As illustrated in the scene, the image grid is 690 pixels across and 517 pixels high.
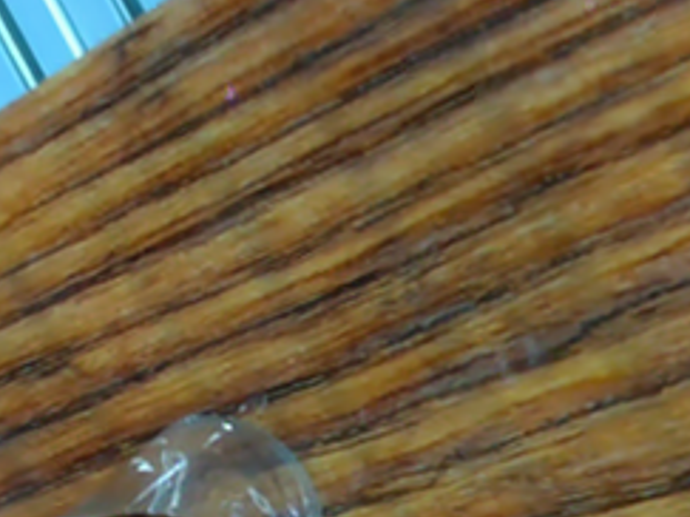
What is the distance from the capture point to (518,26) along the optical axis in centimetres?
35.4

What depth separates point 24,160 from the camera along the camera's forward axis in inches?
15.88

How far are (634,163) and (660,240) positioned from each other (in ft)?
0.070

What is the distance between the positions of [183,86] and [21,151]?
60 millimetres

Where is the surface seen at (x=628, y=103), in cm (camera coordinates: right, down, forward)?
(7.2, -3.9, 35.0)

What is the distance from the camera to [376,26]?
14.32 inches

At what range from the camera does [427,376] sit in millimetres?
381

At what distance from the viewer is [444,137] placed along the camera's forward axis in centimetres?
36.5

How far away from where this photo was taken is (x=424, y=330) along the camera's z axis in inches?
14.90

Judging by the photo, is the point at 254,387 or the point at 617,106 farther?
the point at 254,387

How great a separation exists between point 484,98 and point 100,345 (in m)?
0.145

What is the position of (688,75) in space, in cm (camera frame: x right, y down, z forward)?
(8.5, -4.6, 34.5)

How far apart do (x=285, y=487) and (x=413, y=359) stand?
59 mm

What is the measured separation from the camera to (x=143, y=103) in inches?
15.29

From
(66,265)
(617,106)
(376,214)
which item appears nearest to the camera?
(617,106)

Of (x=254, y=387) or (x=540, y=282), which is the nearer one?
(x=540, y=282)

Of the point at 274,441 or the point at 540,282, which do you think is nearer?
the point at 540,282

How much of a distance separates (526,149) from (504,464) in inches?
3.60

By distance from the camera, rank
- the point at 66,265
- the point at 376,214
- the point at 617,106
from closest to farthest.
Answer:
the point at 617,106 < the point at 376,214 < the point at 66,265

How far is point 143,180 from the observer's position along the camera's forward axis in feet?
1.292

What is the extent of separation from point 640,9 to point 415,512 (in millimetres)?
156

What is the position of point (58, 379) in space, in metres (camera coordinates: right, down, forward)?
(-0.095, 0.040, 0.418)

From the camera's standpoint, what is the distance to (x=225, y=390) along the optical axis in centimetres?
40.1
